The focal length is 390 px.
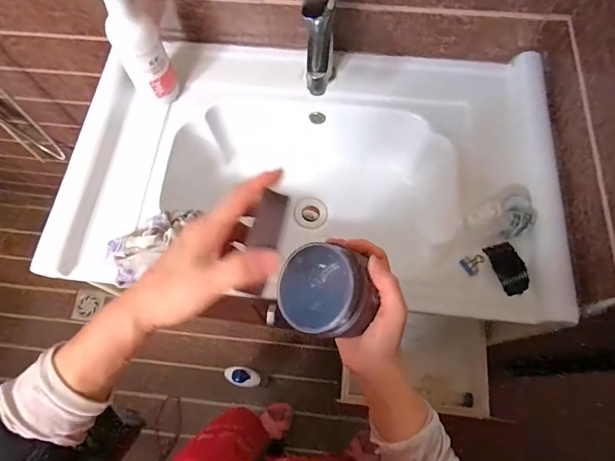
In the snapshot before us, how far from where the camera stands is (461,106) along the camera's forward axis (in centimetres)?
69.7

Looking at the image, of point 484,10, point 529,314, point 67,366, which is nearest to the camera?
point 67,366

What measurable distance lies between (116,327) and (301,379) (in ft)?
3.63

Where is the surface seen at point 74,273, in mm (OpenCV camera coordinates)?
(-340, 63, 576)

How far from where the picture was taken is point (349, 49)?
71.0cm

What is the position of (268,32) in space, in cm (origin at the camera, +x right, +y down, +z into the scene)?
(-6.8, -35.0, 69.8)

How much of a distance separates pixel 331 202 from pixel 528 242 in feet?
1.16

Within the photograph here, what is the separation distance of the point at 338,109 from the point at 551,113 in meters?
0.35

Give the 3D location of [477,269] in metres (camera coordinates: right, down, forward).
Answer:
(0.246, 0.057, 0.570)

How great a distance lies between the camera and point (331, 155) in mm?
748

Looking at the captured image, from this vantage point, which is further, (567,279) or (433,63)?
(433,63)

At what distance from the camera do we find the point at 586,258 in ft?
1.73

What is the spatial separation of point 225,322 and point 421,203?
2.672 feet

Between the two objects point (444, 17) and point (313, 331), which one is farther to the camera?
point (444, 17)

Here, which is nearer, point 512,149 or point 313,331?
point 313,331

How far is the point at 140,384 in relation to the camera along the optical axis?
48.59 inches

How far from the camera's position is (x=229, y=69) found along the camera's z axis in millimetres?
709

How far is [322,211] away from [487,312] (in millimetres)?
352

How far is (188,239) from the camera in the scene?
27.3 centimetres

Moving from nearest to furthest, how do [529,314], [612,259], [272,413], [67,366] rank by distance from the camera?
[67,366] < [612,259] < [529,314] < [272,413]

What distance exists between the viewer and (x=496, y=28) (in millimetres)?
652

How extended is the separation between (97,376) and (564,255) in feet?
1.93

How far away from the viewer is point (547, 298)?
21.50 inches
